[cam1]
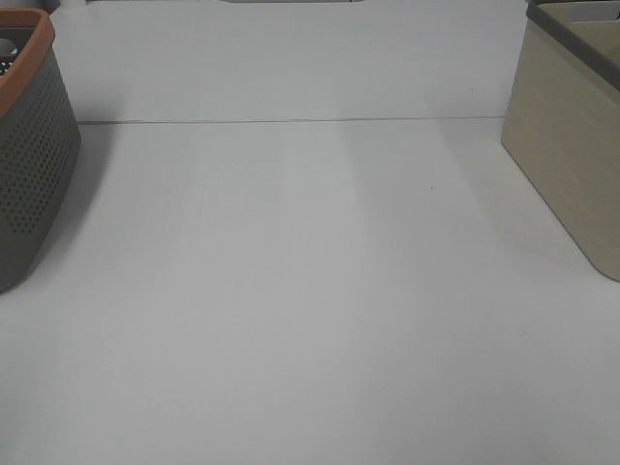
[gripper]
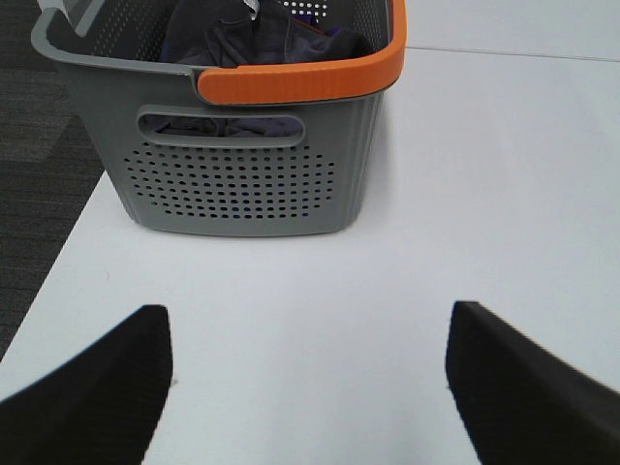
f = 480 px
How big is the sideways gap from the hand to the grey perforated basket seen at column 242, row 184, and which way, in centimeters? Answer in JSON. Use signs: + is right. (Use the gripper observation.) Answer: {"right_cm": -5.1}
